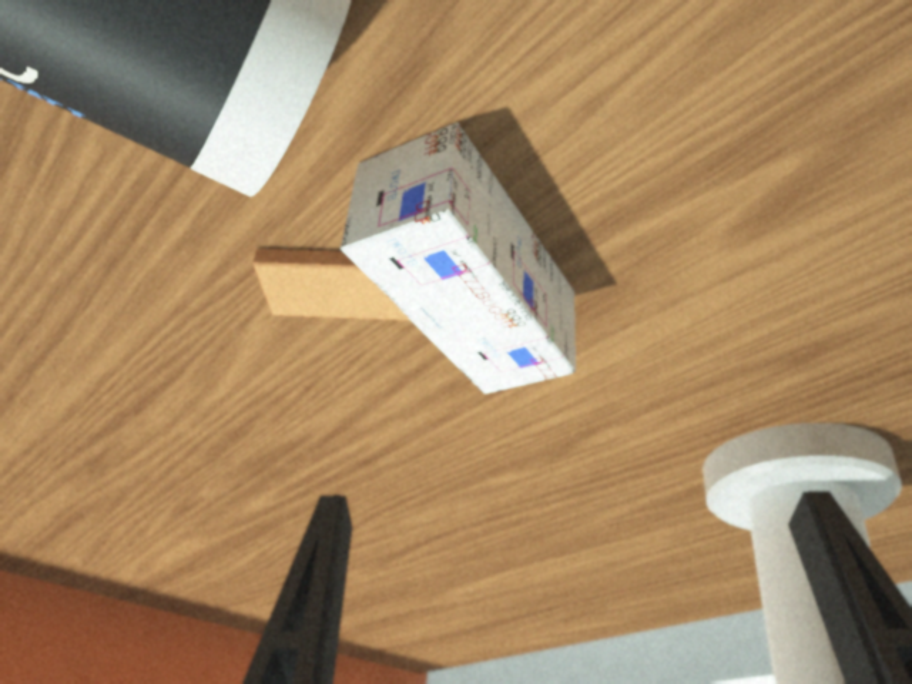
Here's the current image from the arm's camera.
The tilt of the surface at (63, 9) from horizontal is 25°.
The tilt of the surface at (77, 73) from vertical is 90°.
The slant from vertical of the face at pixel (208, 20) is 45°.
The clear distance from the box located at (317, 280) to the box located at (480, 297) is 0.2 in.
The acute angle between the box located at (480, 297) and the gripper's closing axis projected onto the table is 62°.
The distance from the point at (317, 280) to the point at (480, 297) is 3.0 in.
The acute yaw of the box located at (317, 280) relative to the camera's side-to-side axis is 2°.
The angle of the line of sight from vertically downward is 55°.
